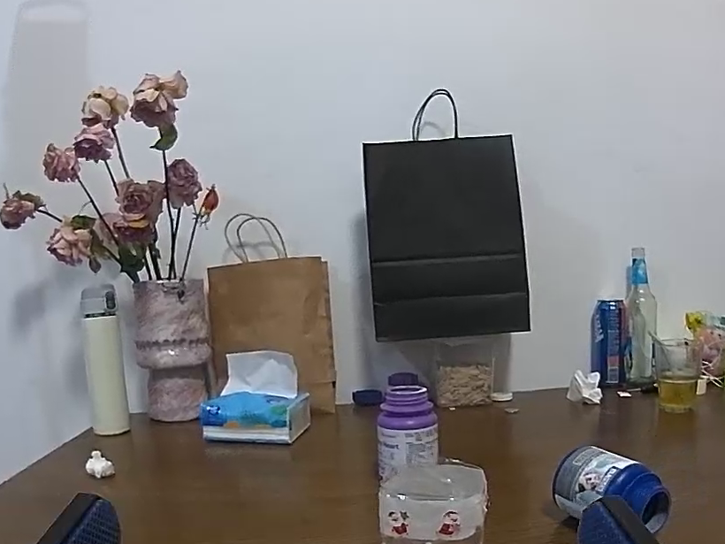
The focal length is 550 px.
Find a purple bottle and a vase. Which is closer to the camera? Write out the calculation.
Purple bottle: pixel (407, 425), depth ≈ 52.9 cm
Vase: pixel (171, 314), depth ≈ 83.4 cm
Compare the depths: 52.9 < 83.4
Answer: purple bottle
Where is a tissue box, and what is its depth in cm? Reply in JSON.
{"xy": [255, 417], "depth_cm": 71.7}
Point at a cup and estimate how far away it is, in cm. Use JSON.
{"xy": [677, 357], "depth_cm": 77.7}
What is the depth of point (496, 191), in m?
0.808
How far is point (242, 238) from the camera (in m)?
0.937
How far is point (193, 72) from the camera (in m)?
0.902
